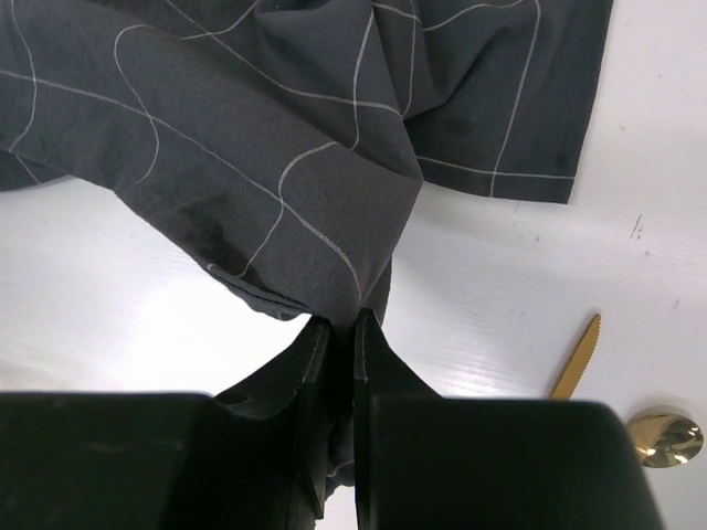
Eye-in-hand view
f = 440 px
Distance from the spot at (130, 390) to the spot at (44, 193) in m? Roughly is fine. Leave out the unit.

0.15

Distance from the spot at (409, 295) to the spot at (23, 388) in m? Roughly is fine. Leave out the unit.

0.30

Distance from the spot at (187, 320) to the spot at (246, 311) in m? Roughly is fine. Leave out the unit.

0.04

Can you tell how far the spot at (130, 390) is from the camera in m? Roughly is fine. Leave out the unit.

0.31

Depth check: is the spot at (23, 388) in front of the spot at (409, 295) from the camera's point of view? (Y/N)

N.

Compute the depth of the spot at (136, 116) in camera coordinates. (in m) Roughly is fine. Leave out the unit.

0.21

From the camera, how far is the spot at (44, 193) in m? Roughly is fine. Leave out the unit.

0.29

